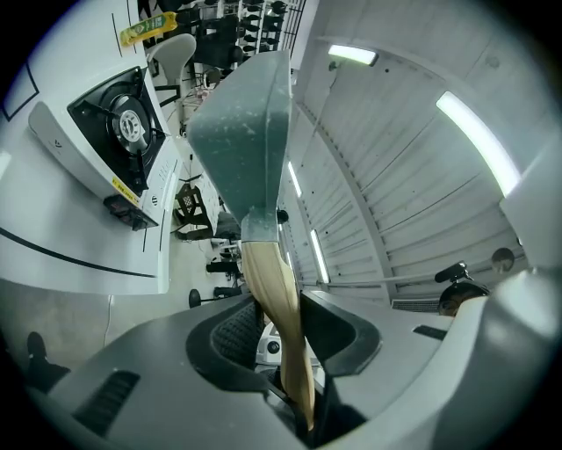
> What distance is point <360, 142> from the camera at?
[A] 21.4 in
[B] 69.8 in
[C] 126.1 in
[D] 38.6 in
B
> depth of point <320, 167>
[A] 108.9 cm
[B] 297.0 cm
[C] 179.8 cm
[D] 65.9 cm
B
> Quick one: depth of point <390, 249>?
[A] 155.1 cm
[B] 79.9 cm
A
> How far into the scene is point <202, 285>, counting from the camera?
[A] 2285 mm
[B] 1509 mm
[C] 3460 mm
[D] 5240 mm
A
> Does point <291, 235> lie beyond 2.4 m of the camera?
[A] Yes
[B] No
A
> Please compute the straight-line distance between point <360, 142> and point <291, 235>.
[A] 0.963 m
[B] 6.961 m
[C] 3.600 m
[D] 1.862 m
C
